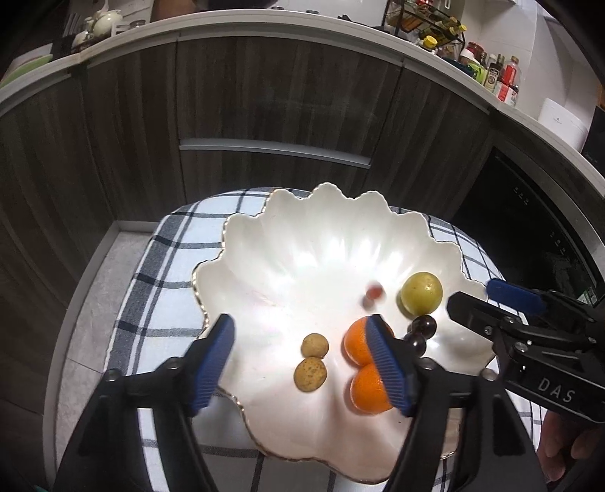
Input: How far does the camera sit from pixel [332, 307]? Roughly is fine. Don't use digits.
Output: Twenty-three centimetres.
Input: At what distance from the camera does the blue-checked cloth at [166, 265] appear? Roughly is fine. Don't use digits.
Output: Twenty-two centimetres.
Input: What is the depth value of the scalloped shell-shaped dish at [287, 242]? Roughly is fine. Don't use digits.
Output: Twenty-four centimetres.
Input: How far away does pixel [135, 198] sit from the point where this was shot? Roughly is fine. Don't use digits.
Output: Sixty-nine centimetres.
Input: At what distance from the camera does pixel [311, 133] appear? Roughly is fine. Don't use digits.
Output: Fifty-eight centimetres.
